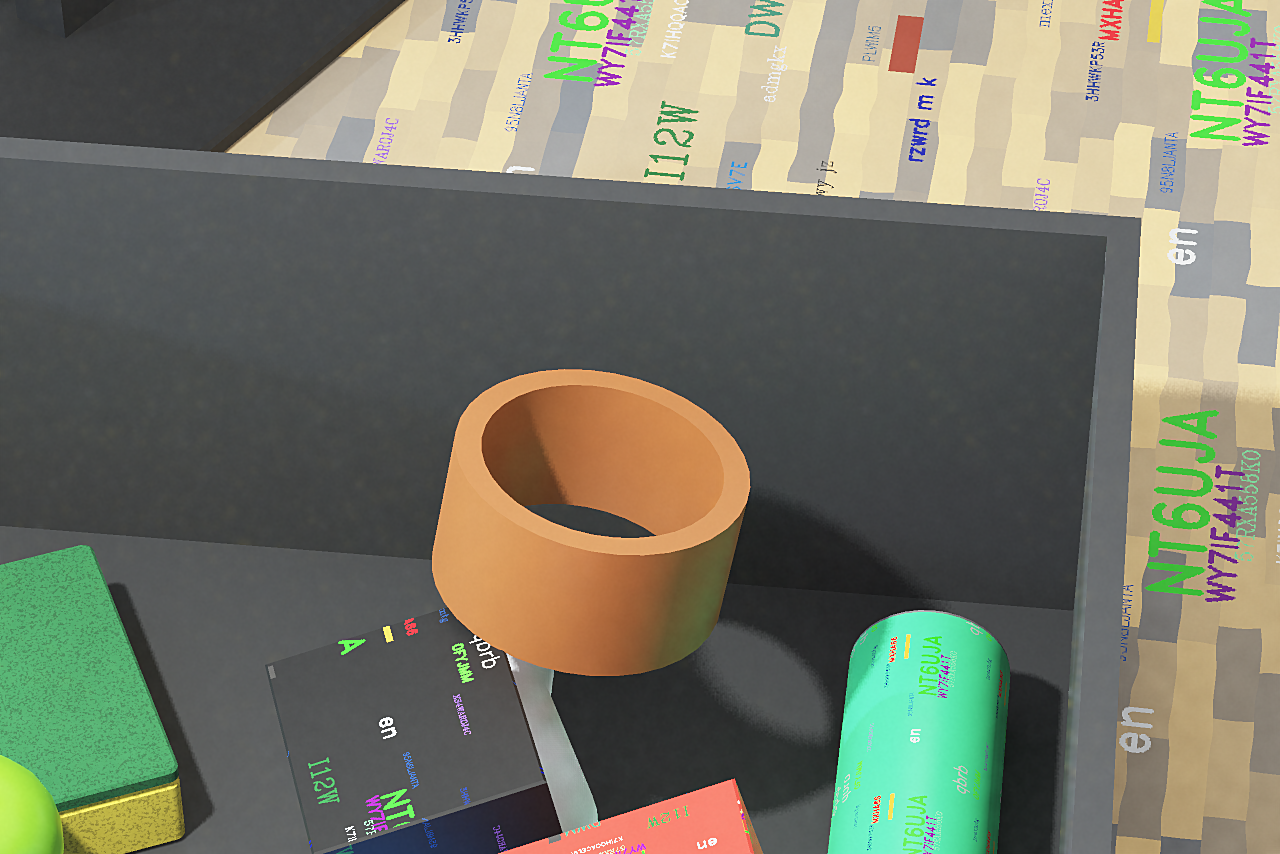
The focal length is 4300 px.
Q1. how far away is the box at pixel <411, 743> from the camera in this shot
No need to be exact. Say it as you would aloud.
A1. one hundred thirty centimetres

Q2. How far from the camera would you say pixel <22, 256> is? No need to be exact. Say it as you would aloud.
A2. one hundred forty-three centimetres

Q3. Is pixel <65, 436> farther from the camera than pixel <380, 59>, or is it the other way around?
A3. pixel <380, 59>

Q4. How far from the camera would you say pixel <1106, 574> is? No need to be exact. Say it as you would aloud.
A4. one hundred twenty-five centimetres

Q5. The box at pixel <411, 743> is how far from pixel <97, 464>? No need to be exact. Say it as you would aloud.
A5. twenty-four centimetres

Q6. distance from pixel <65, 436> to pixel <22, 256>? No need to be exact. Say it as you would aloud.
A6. eight centimetres

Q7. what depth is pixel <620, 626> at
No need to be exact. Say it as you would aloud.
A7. one hundred thirty-one centimetres

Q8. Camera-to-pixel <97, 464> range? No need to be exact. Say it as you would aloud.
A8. one hundred forty-nine centimetres

